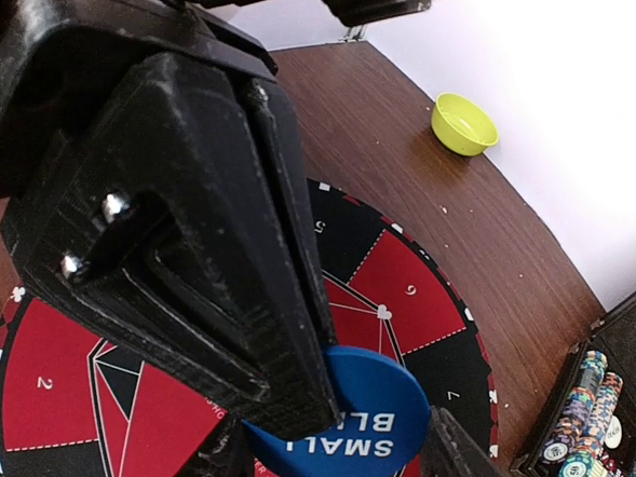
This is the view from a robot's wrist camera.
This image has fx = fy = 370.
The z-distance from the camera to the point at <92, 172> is 54 millimeters.
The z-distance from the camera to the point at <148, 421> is 241 millimeters.
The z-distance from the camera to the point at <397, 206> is 429 millimeters.
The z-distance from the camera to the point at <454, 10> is 491 millimeters.
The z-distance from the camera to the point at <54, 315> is 256 millimeters.
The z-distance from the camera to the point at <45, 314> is 253 millimeters.
